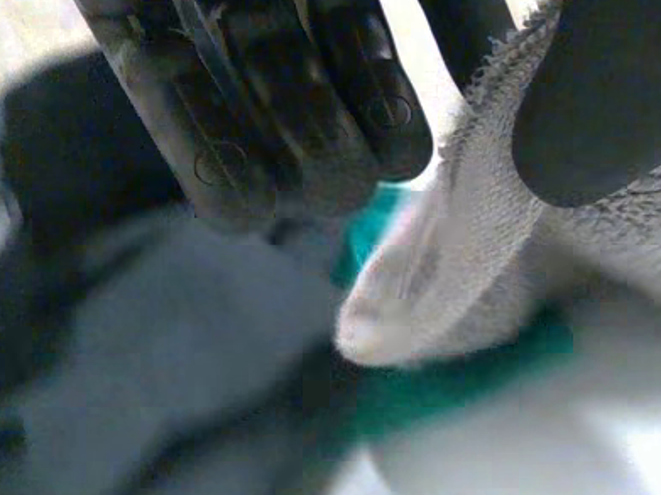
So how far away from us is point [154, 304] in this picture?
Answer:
9.3 in
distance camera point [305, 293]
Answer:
8.9 in
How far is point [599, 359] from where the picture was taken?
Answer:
8.2 in
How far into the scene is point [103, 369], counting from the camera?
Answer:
8.6 in
